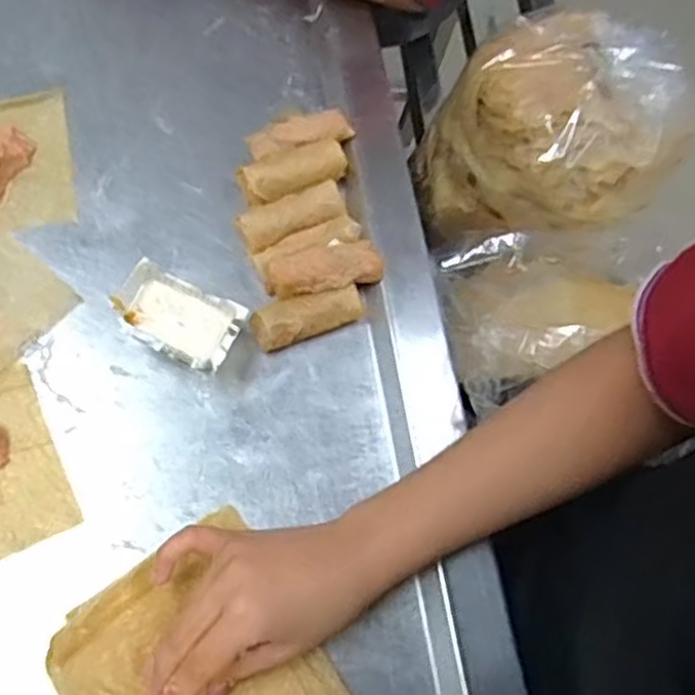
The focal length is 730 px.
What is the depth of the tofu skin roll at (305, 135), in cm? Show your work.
Opposite edges: (246, 144), (350, 122)
Actual span ≈ 8.1 cm
Span in pixels = √((350 - 246)² + (144 - 122)²) = 106 px
Distance from the camera = focal length · actual span / span in pixels = 730 · 8.1 / 106 = 55.8 cm
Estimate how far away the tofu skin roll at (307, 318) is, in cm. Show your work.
Opposite edges: (252, 334), (360, 295)
Actual span ≈ 7.8 cm
Span in pixels = √((360 - 252)² + (334 - 295)²) = 115 px
Distance from the camera = focal length · actual span / span in pixels = 730 · 7.8 / 115 = 49.5 cm
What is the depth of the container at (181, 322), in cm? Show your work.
Opposite edges: (120, 290), (232, 345)
Actual span ≈ 8.3 cm
Span in pixels = √((232 - 120)² + (345 - 290)²) = 125 px
Distance from the camera = focal length · actual span / span in pixels = 730 · 8.3 / 125 = 48.5 cm
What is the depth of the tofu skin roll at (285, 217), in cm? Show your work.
Opposite edges: (241, 236), (341, 192)
Actual span ≈ 7.9 cm
Span in pixels = √((341 - 241)² + (236 - 192)²) = 109 px
Distance from the camera = focal length · actual span / span in pixels = 730 · 7.9 / 109 = 52.9 cm
